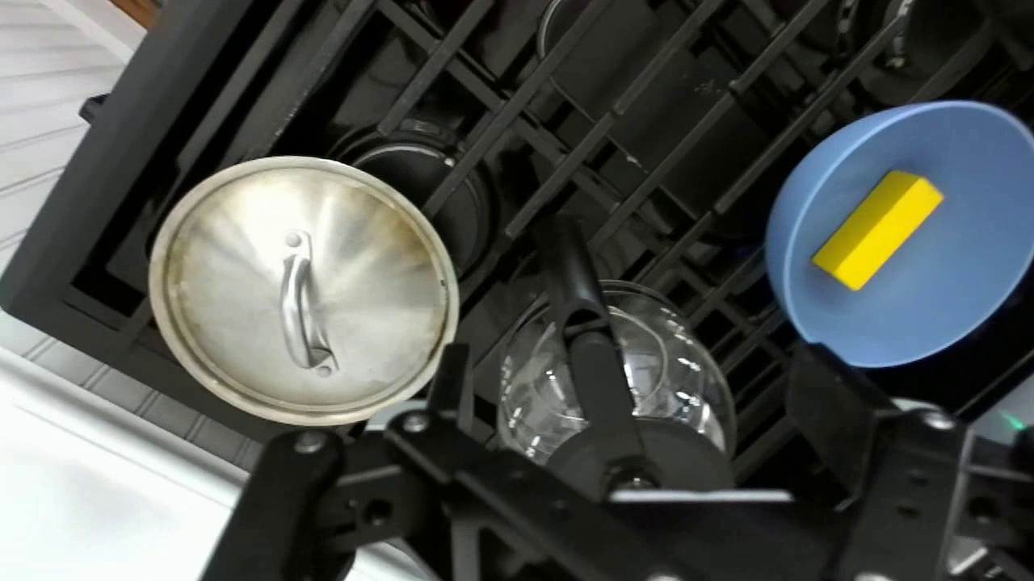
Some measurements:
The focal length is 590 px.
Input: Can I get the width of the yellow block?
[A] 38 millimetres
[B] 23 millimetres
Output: A
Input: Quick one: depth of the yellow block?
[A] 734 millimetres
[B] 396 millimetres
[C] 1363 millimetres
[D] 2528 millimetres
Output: B
